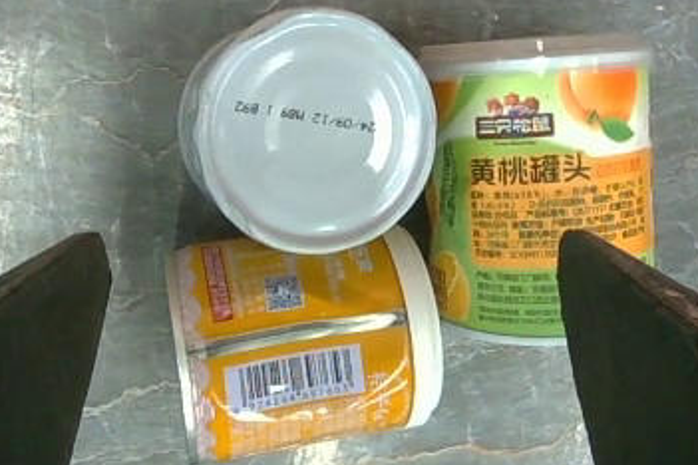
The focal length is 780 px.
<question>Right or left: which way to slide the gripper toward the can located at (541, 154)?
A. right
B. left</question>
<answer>A</answer>
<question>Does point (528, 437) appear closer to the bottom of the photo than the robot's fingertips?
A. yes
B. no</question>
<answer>A</answer>
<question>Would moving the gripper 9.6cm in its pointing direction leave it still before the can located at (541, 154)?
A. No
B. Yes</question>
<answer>A</answer>
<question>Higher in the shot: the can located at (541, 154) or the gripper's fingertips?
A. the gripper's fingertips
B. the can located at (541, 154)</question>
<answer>B</answer>
